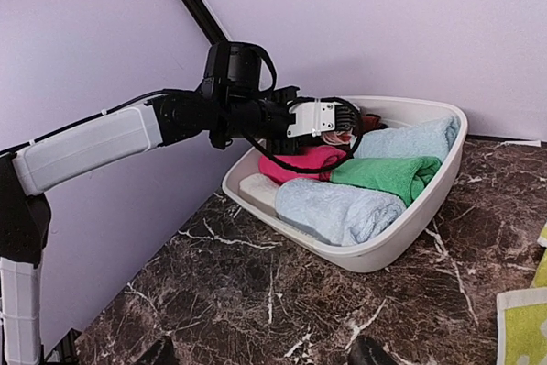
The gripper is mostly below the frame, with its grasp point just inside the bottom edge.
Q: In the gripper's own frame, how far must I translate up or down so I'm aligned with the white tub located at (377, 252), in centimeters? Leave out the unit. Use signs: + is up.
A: -9.4
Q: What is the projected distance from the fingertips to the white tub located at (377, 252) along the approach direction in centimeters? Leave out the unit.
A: 18.0
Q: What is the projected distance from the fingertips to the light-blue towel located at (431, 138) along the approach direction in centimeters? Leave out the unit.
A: 26.7
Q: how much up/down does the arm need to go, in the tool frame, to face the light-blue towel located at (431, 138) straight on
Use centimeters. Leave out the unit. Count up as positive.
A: 0.3
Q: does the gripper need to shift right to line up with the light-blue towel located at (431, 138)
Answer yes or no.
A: Yes
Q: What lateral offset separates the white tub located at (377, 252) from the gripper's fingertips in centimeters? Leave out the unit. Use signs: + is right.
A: 11.4
